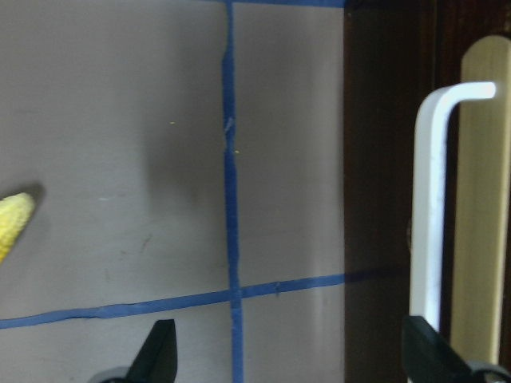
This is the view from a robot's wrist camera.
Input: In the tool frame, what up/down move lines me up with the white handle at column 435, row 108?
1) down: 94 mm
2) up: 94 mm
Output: 2
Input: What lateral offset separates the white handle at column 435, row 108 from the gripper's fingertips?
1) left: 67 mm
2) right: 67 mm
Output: 2
